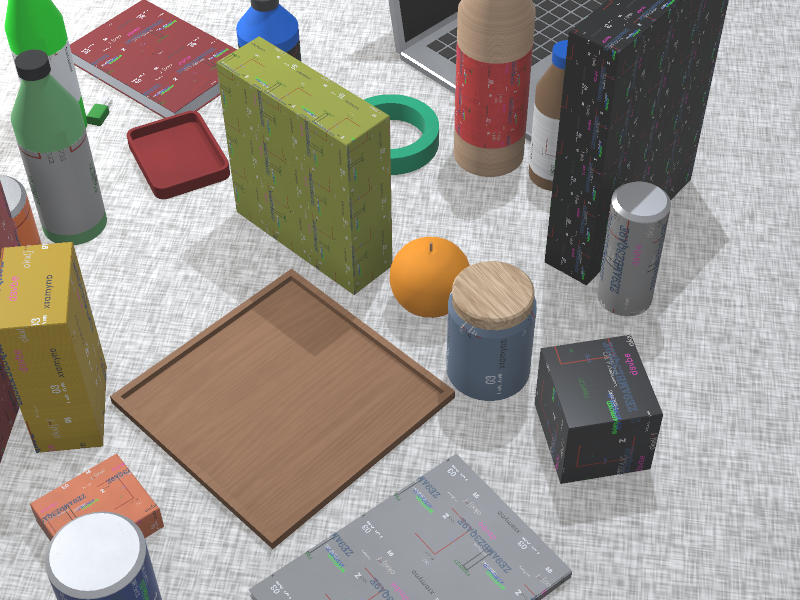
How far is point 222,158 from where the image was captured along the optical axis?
140.5cm

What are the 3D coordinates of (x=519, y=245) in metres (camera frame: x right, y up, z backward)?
(0.121, 0.055, -1.335)

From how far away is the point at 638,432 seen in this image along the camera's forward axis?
110.4 centimetres

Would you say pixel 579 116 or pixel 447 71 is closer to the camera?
pixel 579 116

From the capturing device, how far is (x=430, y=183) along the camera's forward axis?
1.397 metres

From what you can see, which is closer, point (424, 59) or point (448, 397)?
point (448, 397)

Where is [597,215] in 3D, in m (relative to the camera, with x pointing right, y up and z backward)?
(0.184, 0.079, -1.227)

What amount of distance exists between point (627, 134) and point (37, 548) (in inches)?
24.65

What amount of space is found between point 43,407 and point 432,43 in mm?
666

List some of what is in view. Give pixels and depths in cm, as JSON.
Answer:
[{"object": "jar", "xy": [490, 330], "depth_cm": 112.9}, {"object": "box", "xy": [308, 162], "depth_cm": 120.9}]

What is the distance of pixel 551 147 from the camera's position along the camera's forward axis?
1.345 m

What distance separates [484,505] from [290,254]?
35.6cm

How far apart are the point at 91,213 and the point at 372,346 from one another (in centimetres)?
32.2

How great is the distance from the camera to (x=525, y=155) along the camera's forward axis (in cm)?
142.6

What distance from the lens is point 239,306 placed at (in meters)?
1.268

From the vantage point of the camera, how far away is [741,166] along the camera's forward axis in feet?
4.630

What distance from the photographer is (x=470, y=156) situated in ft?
4.562

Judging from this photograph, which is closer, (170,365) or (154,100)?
(170,365)
